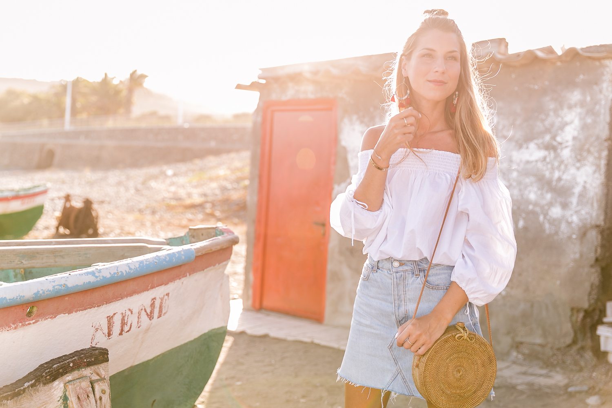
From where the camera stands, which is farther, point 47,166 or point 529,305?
point 47,166

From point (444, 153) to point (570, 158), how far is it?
353 centimetres

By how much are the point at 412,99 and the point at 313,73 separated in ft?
14.5

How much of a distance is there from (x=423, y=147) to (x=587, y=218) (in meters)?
3.54

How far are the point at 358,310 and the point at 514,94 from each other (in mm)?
3876

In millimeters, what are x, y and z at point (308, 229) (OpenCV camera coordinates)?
(26, 294, 6742)

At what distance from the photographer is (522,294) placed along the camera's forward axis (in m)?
5.30

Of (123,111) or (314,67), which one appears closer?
(314,67)

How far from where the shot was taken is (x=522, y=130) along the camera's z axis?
5.26 m

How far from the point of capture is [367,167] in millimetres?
1978

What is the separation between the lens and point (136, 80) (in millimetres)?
49250

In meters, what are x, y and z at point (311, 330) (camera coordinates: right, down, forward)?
(0.07, 1.39, 6.33)

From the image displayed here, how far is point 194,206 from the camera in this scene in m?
17.6

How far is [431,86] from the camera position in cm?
200

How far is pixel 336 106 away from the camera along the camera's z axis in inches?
253

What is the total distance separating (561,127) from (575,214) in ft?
2.53

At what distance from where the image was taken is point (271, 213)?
7.07 meters

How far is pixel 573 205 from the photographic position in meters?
5.03

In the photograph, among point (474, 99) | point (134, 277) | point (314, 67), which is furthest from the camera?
point (314, 67)

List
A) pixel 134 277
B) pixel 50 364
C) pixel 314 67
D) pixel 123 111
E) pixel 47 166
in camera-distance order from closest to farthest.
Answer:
pixel 50 364 < pixel 134 277 < pixel 314 67 < pixel 47 166 < pixel 123 111

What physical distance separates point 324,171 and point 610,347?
131 inches

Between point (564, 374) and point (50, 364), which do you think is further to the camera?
point (564, 374)

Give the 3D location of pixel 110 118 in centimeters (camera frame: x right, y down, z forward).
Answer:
(-1444, -635, 4259)
